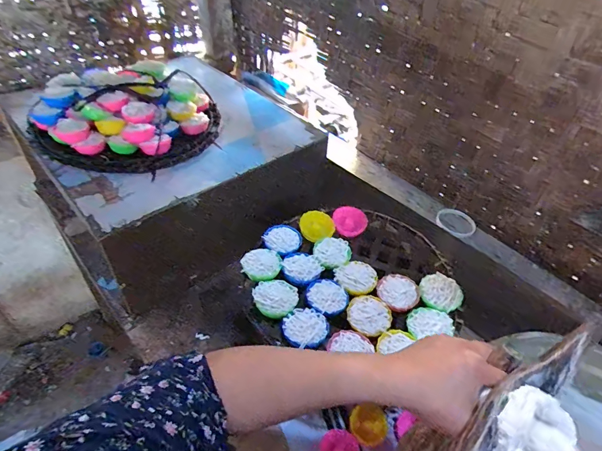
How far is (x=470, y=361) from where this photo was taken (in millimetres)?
319

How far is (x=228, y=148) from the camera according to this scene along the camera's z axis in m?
0.804

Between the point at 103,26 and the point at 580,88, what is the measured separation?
1294 mm

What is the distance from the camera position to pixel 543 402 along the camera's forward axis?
10.85 inches

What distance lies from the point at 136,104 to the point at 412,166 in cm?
67.1

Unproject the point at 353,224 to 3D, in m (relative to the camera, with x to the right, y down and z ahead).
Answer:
(0.096, -0.003, 0.682)

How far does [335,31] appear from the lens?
996 millimetres

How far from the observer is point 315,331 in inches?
19.72

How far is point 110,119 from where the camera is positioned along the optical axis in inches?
28.87

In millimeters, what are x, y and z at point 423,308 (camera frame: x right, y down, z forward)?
(178, 121, 546)

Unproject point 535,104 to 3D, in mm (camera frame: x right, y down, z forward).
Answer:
(418, -216, 670)

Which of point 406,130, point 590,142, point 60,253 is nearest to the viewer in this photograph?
point 590,142

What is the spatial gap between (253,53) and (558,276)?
1164mm

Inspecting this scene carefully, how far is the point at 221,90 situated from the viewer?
3.099 ft

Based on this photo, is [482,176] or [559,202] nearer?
[559,202]

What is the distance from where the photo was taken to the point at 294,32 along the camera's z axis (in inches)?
46.32

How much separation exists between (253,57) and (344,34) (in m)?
0.496

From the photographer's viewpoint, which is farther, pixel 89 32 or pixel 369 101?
pixel 89 32

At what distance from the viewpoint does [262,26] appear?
1.248 metres

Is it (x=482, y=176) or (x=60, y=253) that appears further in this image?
(x=60, y=253)

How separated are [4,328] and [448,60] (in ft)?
5.466

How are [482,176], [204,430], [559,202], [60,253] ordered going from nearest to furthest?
1. [204,430]
2. [559,202]
3. [482,176]
4. [60,253]

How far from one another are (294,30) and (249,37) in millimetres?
245
